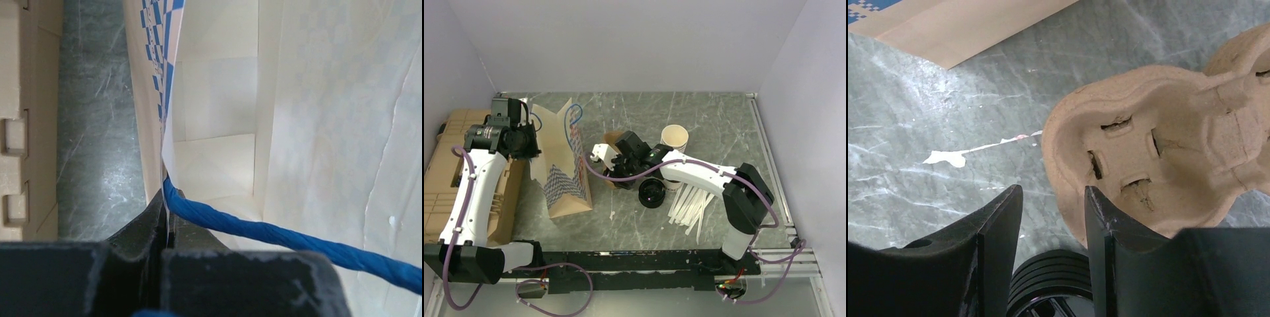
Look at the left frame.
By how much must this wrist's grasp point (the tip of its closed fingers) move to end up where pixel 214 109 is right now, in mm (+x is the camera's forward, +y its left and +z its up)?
(205, -24, 79)

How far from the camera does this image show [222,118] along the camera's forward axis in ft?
1.18

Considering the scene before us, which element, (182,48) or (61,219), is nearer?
(182,48)

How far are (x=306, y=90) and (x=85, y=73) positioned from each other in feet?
0.89

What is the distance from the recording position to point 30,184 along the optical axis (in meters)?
0.19

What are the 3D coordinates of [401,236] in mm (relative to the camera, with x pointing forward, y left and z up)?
(298, -187, -77)

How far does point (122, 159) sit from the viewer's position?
1.189ft

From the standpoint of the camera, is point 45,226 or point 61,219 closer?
point 45,226

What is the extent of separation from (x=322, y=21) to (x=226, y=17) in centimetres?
11.1

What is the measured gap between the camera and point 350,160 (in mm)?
344

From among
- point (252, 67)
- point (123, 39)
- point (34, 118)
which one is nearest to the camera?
point (34, 118)

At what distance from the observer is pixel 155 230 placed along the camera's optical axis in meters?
0.09

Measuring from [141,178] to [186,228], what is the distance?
299mm

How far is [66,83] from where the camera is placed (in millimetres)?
325

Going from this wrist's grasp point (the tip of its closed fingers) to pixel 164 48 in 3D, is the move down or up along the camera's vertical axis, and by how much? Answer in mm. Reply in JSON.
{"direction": "up", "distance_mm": 62}

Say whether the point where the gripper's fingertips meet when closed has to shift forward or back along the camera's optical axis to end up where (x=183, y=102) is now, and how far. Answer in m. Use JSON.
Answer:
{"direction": "forward", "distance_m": 0.193}

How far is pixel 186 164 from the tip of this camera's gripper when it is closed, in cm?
21.6

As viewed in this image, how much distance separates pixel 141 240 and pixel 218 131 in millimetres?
290

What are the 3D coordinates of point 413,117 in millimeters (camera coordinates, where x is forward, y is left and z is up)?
(310, -206, 42)

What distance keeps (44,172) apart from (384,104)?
1.218ft

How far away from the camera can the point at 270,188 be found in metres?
0.40

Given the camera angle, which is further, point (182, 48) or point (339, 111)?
point (339, 111)

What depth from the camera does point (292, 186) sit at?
38.9cm

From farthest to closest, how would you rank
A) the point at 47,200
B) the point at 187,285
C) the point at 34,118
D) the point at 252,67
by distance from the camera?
the point at 252,67 → the point at 47,200 → the point at 34,118 → the point at 187,285

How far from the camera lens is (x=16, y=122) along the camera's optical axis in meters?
0.16

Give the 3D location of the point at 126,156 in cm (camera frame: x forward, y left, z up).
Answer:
(36.2, 11.0, 0.3)

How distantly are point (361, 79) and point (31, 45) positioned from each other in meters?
0.32
